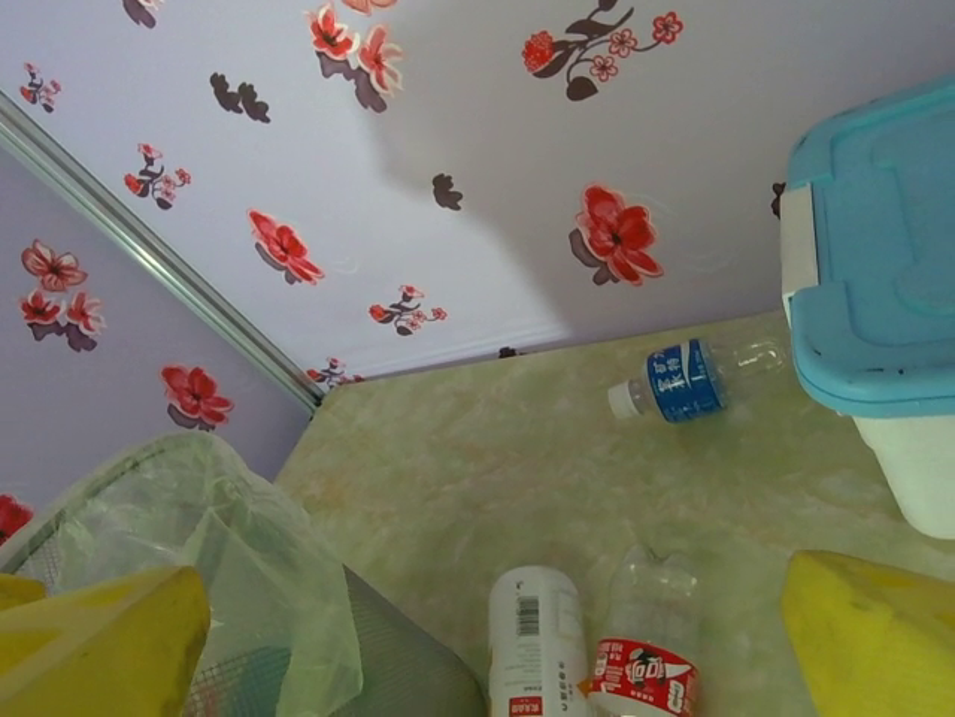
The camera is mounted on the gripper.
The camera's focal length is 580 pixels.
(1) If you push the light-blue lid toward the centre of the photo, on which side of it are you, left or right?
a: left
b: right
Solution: b: right
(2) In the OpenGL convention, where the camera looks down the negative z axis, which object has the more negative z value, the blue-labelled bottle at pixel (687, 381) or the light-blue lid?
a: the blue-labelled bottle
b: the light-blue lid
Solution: a: the blue-labelled bottle
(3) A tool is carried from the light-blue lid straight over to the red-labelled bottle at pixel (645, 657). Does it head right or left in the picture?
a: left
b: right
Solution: a: left
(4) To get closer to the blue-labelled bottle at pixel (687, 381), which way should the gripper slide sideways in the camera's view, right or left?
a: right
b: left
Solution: a: right
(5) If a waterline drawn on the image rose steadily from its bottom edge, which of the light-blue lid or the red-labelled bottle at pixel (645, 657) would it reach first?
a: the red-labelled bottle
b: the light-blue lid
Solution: a: the red-labelled bottle
